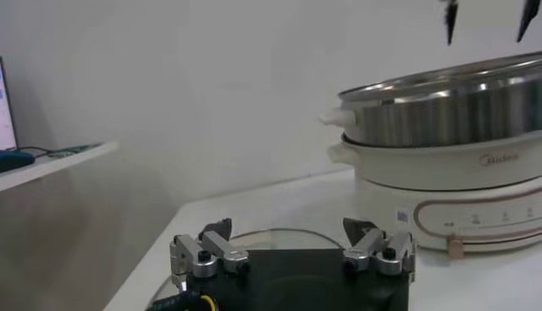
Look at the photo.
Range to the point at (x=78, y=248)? 0.811m
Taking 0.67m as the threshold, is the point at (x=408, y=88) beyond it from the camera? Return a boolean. false
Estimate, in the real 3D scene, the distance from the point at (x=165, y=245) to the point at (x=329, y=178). 0.419m
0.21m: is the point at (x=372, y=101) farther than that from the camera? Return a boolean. true
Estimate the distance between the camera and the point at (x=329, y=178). 0.729m
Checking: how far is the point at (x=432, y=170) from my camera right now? 0.331m
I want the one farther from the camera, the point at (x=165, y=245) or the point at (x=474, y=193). the point at (x=165, y=245)
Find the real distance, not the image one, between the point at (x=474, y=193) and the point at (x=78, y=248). 0.973m
